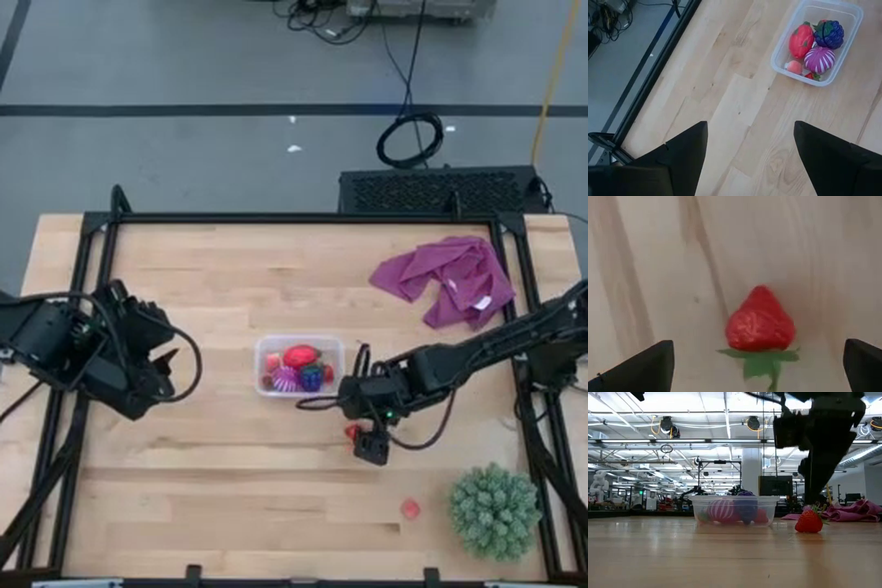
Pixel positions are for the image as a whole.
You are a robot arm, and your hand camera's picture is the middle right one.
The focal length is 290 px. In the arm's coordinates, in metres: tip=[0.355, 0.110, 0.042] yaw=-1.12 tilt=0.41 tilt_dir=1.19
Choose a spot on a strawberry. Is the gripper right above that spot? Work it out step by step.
Strawberry: at (760, 322)
Going straight down, the gripper lands at: (766, 342)
Gap right in the image ≈ -0.003 m
Gap up in the image ≈ 0.008 m
Image right, in the arm's axes = (cos(yaw), sin(yaw)) = (cos(-1.12), sin(-1.12)) = (0.436, -0.900)
Image up, in the arm's axes = (-sin(yaw), cos(yaw)) = (0.900, 0.436)
Move = gap right * image right + gap up * image up = -0.003 * (0.436, -0.900) + 0.008 * (0.900, 0.436) = (0.006, 0.006) m
Goal = tip + move = (0.355, 0.110) + (0.006, 0.006) = (0.361, 0.116) m
Length of the move = sqrt(0.006^2 + 0.006^2) = 0.008 m
Lined up (within 0.02 m)? 0.008 < 0.02, so yes
